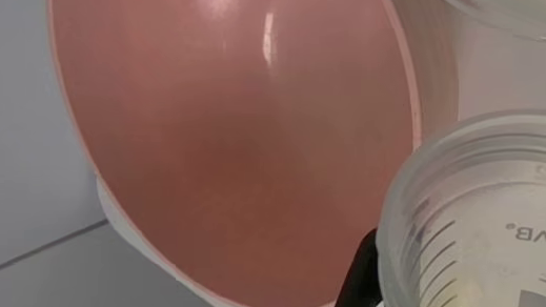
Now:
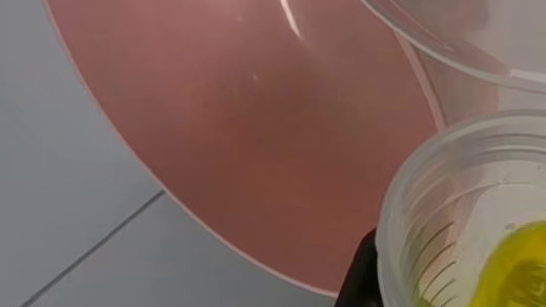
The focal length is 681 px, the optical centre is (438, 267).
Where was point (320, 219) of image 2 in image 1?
[257, 249]
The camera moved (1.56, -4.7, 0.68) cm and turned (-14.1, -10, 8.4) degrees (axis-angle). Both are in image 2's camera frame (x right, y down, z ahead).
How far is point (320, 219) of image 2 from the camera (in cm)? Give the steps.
Same point in image 1: (257, 249)
Lens distortion: small
With the camera's turn undone = (257, 249) rotated by (14.1, 10, -8.4) degrees = (363, 99)
Disparity in y = 99 − 219 = -120 px
Pixels from centre = 99 − 267 = -168 px
Depth = (focal length × move down − pixels from centre × move ahead) / disparity = (681 × (-4.7) − (-168) × 0.68) / (-120) = (-3200.7 − (-114.24)) / (-120) = -3086.46 / (-120) = 25.7 cm
